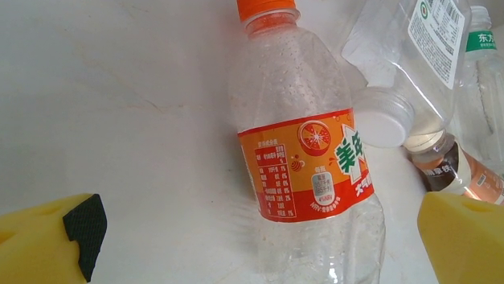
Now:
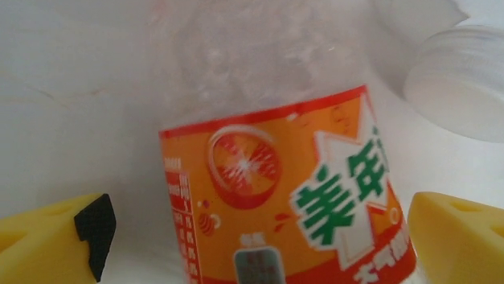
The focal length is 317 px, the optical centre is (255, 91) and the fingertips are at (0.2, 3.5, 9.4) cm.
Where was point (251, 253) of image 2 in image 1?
[319, 175]
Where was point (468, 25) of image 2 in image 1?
[372, 86]
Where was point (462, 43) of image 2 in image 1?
[373, 94]
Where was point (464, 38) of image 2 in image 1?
[373, 91]
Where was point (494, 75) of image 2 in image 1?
[391, 110]
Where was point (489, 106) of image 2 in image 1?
[388, 125]
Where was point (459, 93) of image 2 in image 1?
[374, 119]
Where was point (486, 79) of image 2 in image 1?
[387, 111]
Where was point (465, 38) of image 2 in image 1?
[373, 91]
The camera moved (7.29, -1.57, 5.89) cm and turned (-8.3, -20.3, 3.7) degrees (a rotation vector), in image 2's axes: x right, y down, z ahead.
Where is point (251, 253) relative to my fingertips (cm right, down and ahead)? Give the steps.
In image 1: (319, 175)
Lens distortion: small
Corrected for the turn = (319, 175) rotated by (8.3, 20.3, -3.7) degrees = (452, 127)
Parallax in x = 452 - 251 = 201 px
Pixels from centre = 452 - 255 = 197 px
Depth = (focal length * move right - pixels from centre * move ahead) / parallax = (317 * 7.29 - 197 * 5.89) / 201 = (2310.93 - 1160.33) / 201 = 1150.6 / 201 = 5.7 cm
Right of the camera = (x - centre x) * depth / focal length = (251 - 255) * 5.7 / 317 = -0.1 cm
Down from the camera = (y - centre y) * depth / focal length = (253 - 91) * 5.7 / 317 = 2.9 cm
Offset = (right, down, depth) - fingertips = (-0.1, 2.9, 5.7) - (0.2, 3.5, 9.4) = (-0.3, -0.6, -3.7) cm
Between the fingers? no
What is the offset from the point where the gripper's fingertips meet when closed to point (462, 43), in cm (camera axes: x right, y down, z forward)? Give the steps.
In image 1: (373, 94)
Lens distortion: small
Corrected for the turn = (373, 94) rotated by (8.3, 20.3, -3.7) degrees = (529, 29)
Parallax in x = 529 - 462 = 67 px
Pixels from centre = 529 - 255 = 274 px
Depth = (focal length * move right - pixels from centre * move ahead) / parallax = (317 * 7.29 - 274 * 5.89) / 67 = (2310.93 - 1613.86) / 67 = 697.07 / 67 = 10.4 cm
Right of the camera = (x - centre x) * depth / focal length = (462 - 255) * 10.4 / 317 = 6.8 cm
Down from the camera = (y - centre y) * depth / focal length = (43 - 91) * 10.4 / 317 = -1.6 cm
Offset = (right, down, depth) - fingertips = (6.8, -1.6, 10.4) - (0.2, 3.5, 9.4) = (6.6, -5.1, 1.0) cm
Between the fingers? no
